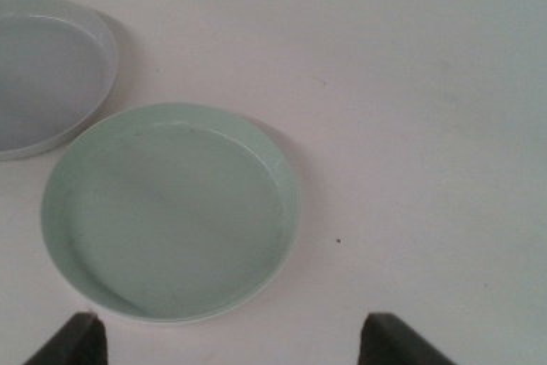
How wide is the mint green bowl from the gripper's point of view?
1: 39.6 cm
2: 18.2 cm
=> 2: 18.2 cm
